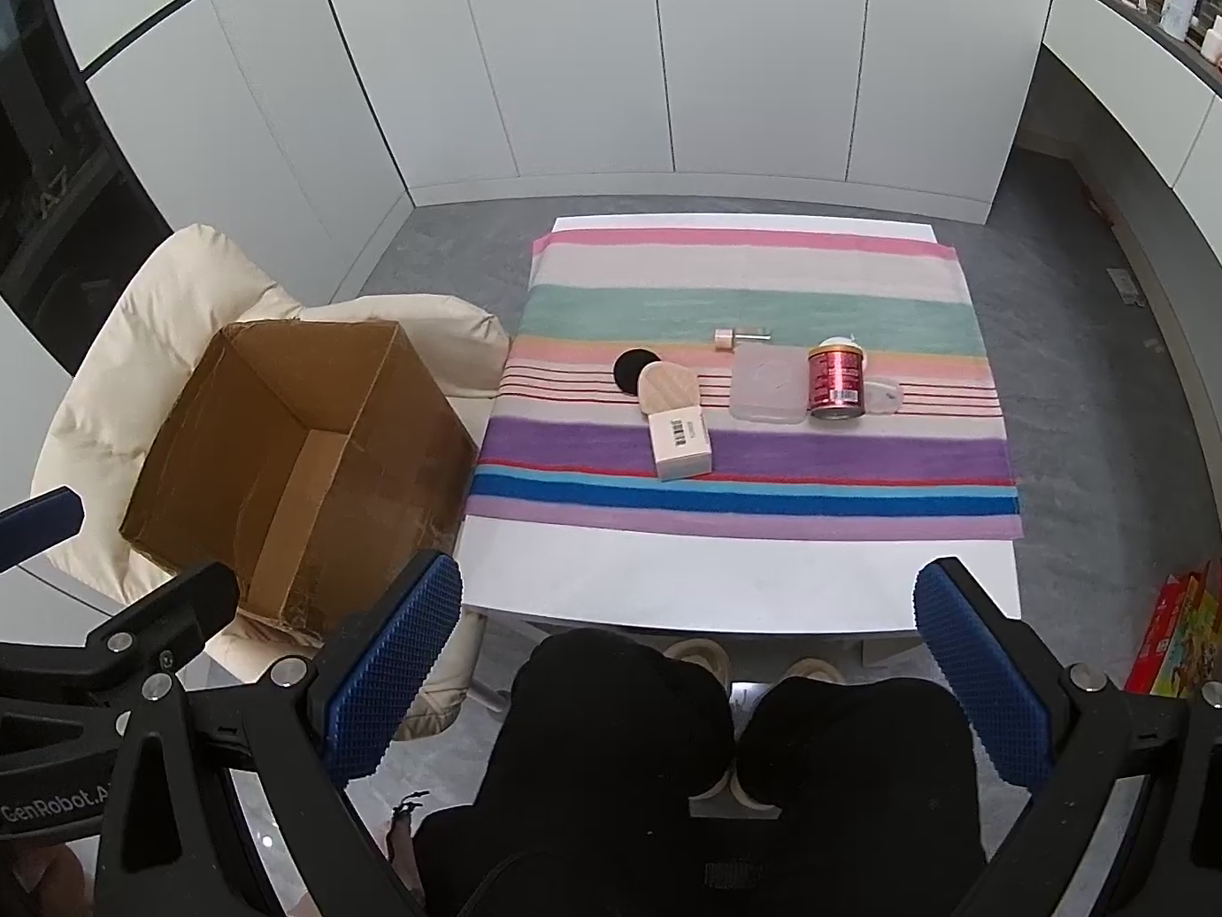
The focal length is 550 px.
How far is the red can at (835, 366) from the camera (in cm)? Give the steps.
True size ≈ 8.0 cm
Edge pixels: (835, 337), (836, 418)
Apparent size = √((836 − 835)² + (418 − 337)²) = 81 px
Depth = focal length × true size ÷ apparent size = 550 × 8.0 ÷ 81 = 54.3 cm
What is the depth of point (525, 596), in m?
0.468
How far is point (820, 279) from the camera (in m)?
0.650
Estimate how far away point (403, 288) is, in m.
1.376
